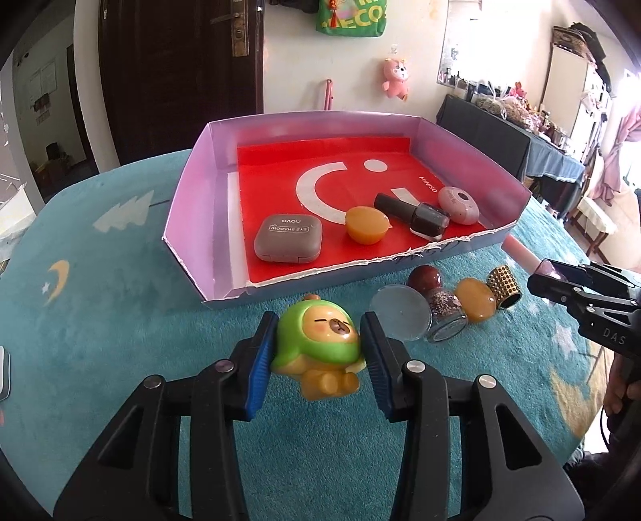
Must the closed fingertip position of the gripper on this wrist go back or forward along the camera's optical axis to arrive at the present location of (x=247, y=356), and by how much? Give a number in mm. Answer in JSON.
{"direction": "back", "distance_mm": 51}

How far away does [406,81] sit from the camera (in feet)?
3.239

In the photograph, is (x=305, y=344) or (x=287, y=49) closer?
(x=305, y=344)

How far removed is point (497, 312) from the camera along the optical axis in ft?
0.523

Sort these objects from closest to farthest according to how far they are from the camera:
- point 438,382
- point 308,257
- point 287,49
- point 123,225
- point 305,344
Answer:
point 438,382 < point 305,344 < point 308,257 < point 123,225 < point 287,49

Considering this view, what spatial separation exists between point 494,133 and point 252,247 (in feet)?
4.307

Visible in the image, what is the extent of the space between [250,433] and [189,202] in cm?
15.1

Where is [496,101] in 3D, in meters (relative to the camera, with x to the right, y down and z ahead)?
(1.019, -0.883, 0.921)

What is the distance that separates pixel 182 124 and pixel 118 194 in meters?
0.759

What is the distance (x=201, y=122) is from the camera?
0.799 m

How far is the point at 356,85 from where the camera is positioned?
1033 mm

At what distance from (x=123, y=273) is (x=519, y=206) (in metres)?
0.389

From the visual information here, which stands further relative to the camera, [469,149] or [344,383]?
[469,149]

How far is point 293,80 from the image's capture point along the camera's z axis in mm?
964

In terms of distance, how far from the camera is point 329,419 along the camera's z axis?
11.2cm

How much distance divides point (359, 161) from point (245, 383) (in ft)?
1.004

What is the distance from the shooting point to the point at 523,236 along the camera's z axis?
23.2cm

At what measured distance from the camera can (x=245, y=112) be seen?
0.782m

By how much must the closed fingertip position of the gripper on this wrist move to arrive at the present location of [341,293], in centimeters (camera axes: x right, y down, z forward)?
(1.7, -0.9, 4.0)

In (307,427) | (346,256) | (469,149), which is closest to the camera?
(307,427)

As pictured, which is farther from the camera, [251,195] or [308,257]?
[251,195]

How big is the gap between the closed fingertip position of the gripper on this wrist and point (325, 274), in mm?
26

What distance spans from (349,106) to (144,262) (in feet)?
4.151

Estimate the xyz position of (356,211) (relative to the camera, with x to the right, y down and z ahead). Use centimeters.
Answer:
(3.2, -3.7, 20.3)

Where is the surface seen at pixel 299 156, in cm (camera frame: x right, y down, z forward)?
(-2.5, -12.9, 30.0)

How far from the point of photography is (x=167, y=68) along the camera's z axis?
23.91 inches

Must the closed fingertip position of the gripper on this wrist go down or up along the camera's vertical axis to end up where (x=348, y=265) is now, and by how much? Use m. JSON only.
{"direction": "up", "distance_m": 0.029}
